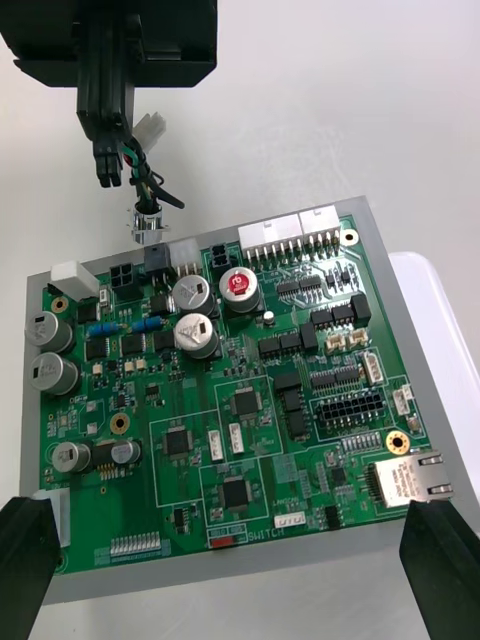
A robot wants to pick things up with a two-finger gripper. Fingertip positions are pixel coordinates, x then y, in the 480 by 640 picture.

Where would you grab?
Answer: [[66, 331], [105, 249]]

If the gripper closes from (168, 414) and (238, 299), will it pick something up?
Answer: No

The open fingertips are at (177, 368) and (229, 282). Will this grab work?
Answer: No

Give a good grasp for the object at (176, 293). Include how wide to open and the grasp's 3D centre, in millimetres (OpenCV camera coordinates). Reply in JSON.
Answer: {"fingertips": [[190, 265], [212, 385]], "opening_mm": 63, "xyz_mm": [-16, 0, 189]}

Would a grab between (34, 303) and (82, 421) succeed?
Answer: Yes

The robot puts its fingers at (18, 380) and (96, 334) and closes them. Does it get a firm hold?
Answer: Yes

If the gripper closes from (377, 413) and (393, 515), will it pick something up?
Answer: No

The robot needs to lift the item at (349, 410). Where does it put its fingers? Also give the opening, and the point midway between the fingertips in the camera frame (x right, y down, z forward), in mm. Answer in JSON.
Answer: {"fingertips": [[342, 374], [361, 446]], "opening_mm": 30, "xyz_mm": [49, 37, 165]}

